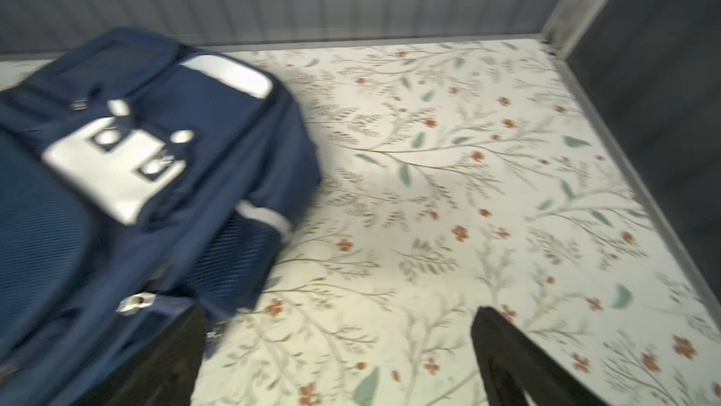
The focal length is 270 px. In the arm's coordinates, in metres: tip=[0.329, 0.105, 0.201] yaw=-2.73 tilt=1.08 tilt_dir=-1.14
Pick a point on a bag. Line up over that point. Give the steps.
Bag: at (113, 181)
Spot straight below the gripper: (347, 352)
Gap right in the image ≈ -0.186 m
Gap up in the image ≈ 0.106 m
Image right, in the arm's axes = (cos(yaw), sin(yaw)) = (cos(-2.73), sin(-2.73)) = (-0.916, -0.400)
Image up, in the arm's axes = (-sin(yaw), cos(yaw)) = (0.400, -0.916)
Move = gap right × image right + gap up × image up = -0.186 × (-0.916, -0.400) + 0.106 × (0.400, -0.916) = (0.213, -0.023) m
New position = tip + move = (0.329, 0.105) + (0.213, -0.023) = (0.542, 0.082) m
Distance to move = √(0.213² + (-0.023)²) = 0.214 m
Lined up already (within 0.02 m)? 0.214 ≥ 0.02, so no
